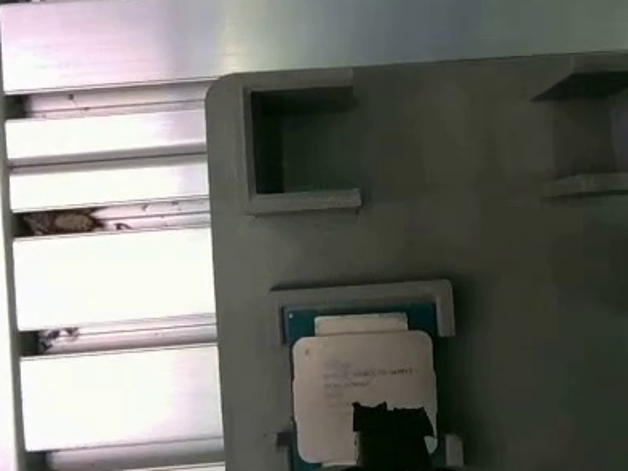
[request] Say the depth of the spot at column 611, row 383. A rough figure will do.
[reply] 0.21 meters.
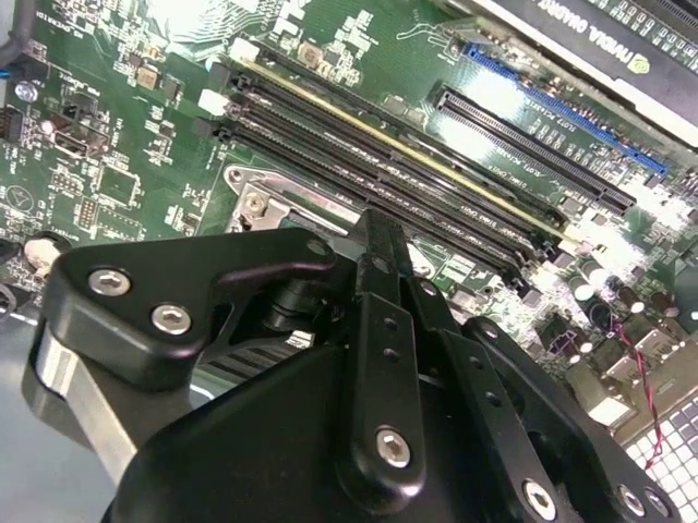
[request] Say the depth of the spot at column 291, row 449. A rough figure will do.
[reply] 0.06 meters.
